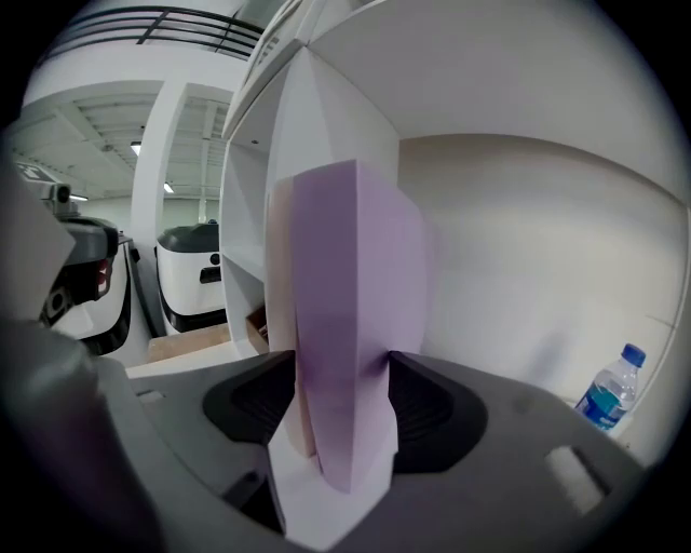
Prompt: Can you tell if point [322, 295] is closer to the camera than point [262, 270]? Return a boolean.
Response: True

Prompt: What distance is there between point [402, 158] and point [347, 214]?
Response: ~14 in

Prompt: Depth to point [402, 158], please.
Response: 12 in from the camera.

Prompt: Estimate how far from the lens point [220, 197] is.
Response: Looks like 11 in.

